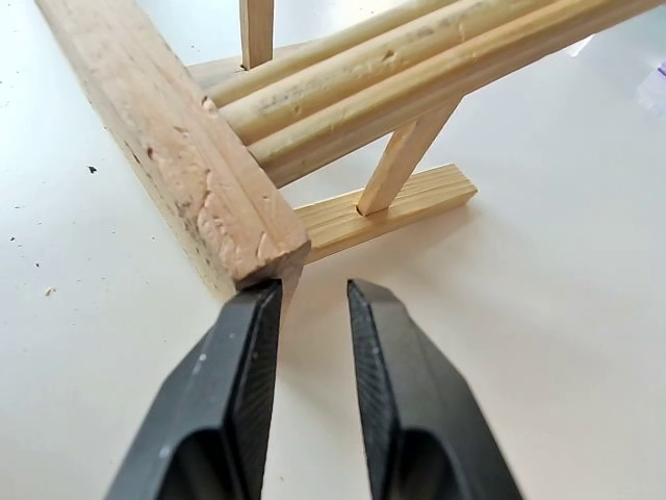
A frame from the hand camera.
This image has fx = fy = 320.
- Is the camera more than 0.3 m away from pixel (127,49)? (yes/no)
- No.
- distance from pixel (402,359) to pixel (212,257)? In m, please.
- About 0.06 m.
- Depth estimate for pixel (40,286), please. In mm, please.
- About 185 mm.
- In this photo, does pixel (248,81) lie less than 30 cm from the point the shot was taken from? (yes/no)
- Yes.
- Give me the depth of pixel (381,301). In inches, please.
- About 3 in.
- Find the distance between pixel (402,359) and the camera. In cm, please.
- About 6 cm.
